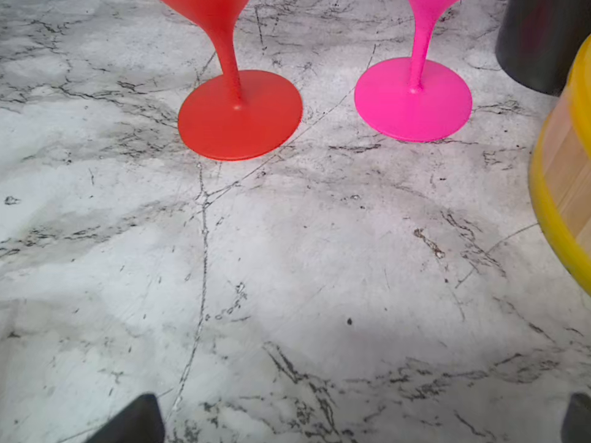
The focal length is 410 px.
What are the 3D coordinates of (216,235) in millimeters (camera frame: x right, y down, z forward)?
(-37, 6, 215)

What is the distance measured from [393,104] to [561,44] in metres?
0.106

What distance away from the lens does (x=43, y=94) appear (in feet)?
0.964

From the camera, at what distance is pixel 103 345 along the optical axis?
0.633 ft

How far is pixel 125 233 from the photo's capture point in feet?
0.733

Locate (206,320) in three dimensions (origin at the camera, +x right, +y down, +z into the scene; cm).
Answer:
(-3.6, 3.9, 19.2)

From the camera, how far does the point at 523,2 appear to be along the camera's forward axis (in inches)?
8.82

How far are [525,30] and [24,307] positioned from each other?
299 mm

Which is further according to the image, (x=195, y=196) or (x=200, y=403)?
(x=195, y=196)

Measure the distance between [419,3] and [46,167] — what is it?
22.0 cm

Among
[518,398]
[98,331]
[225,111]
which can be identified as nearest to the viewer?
[518,398]

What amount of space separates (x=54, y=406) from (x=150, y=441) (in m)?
0.100

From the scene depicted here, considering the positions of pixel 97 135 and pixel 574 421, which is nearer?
pixel 574 421

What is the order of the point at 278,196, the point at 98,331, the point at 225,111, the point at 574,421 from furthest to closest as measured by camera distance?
the point at 225,111
the point at 278,196
the point at 98,331
the point at 574,421

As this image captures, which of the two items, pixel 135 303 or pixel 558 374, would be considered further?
pixel 135 303

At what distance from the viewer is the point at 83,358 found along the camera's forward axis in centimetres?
19.1

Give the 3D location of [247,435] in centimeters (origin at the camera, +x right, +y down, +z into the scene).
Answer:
(-1.6, 7.4, 16.4)

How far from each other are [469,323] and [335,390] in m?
0.063

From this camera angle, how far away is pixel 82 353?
0.192 m

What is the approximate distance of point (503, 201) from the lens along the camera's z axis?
0.204m

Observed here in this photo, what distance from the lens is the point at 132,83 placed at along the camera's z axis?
292 millimetres

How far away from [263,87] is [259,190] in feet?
0.260

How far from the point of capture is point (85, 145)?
0.862 ft
